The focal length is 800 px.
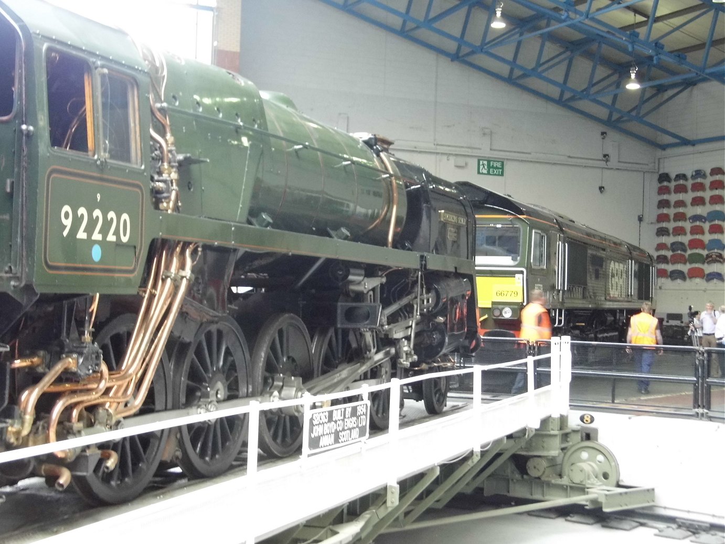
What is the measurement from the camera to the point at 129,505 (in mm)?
4895

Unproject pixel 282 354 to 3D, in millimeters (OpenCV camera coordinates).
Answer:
(-695, 715, 6910)

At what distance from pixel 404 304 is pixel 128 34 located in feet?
15.0

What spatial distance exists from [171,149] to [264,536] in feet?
8.19

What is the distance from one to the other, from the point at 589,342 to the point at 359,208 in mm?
5125

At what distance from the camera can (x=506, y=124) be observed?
80.9ft

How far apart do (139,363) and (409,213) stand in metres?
4.76

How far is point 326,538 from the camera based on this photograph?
645cm

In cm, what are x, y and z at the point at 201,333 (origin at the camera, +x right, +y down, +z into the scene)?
(-113, 43, 559)

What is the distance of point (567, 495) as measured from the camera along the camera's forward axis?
39.9ft

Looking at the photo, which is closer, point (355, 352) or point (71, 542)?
point (71, 542)

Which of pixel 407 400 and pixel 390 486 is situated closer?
pixel 390 486

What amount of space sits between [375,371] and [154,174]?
406 centimetres

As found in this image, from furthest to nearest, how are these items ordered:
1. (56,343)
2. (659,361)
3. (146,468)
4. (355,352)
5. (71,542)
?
(659,361), (355,352), (146,468), (56,343), (71,542)

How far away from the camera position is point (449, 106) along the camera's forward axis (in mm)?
23875

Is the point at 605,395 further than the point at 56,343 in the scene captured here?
Yes

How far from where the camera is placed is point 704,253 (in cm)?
2683

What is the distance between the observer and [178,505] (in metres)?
4.12

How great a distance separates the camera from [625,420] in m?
11.6

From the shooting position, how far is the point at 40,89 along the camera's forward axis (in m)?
3.94

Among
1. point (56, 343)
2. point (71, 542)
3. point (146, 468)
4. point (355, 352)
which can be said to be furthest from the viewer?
point (355, 352)

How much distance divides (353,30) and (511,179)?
676 centimetres

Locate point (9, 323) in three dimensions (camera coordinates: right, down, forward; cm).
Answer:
(-177, 26, 399)
